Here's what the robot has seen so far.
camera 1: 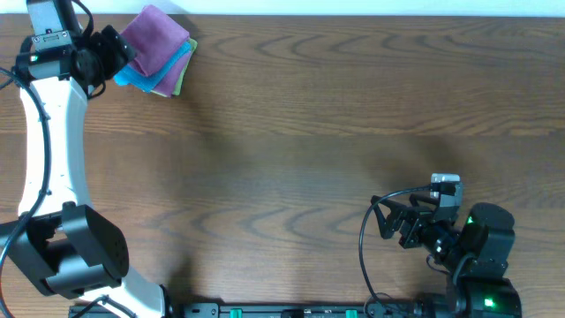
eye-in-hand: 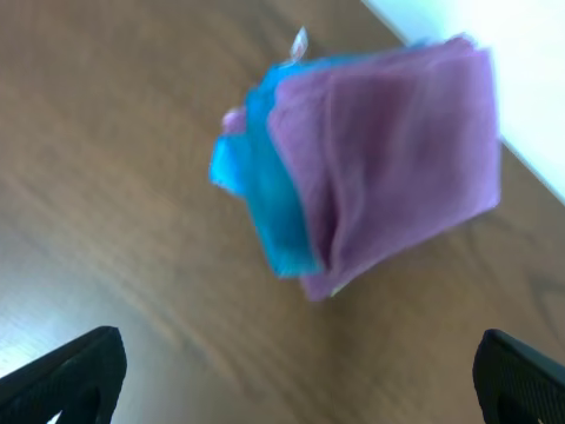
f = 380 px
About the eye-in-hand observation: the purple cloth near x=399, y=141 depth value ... 23 centimetres
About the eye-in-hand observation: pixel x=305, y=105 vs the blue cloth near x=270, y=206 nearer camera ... Pixel x=305, y=105
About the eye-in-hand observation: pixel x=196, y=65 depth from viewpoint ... 32 centimetres
